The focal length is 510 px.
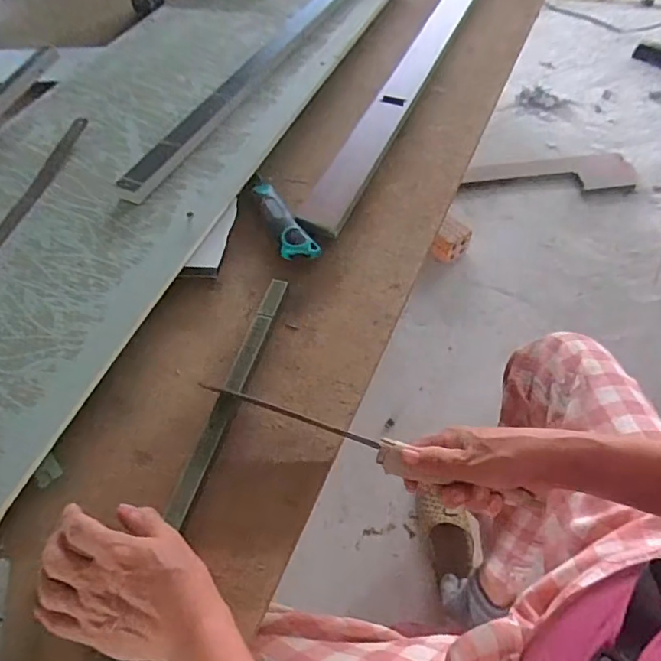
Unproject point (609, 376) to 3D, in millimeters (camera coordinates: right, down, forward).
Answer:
(318, 52, 581)

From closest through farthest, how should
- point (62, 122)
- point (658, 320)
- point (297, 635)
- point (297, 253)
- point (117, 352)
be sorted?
point (297, 635) < point (117, 352) < point (297, 253) < point (62, 122) < point (658, 320)

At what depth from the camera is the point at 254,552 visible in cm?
39.5

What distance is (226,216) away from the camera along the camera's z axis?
1.900 ft

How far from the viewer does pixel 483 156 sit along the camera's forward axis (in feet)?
5.13

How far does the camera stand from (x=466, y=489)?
15.97 inches

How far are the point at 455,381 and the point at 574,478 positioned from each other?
0.79m

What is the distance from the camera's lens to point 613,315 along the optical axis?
4.102 feet

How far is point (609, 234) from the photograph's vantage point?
1.40 m

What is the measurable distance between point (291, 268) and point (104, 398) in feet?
0.74

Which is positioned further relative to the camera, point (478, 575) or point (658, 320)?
point (658, 320)

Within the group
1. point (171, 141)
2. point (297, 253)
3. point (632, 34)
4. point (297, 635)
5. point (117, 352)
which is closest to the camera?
point (297, 635)

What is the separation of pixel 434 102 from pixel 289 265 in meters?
0.36

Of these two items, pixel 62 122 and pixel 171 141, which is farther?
pixel 62 122

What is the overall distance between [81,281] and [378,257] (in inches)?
12.37

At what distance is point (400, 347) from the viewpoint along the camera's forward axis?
1190 millimetres

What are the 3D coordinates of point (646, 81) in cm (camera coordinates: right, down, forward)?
(118.9, -93.6, 191.7)

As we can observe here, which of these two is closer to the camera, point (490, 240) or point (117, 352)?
point (117, 352)

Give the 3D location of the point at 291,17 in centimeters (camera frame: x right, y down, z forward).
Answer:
(-6.5, -52.4, 85.3)

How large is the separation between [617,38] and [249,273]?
2.39 metres

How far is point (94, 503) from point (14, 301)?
23.6 centimetres

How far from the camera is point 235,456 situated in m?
0.44

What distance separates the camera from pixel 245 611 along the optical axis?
37.7 cm
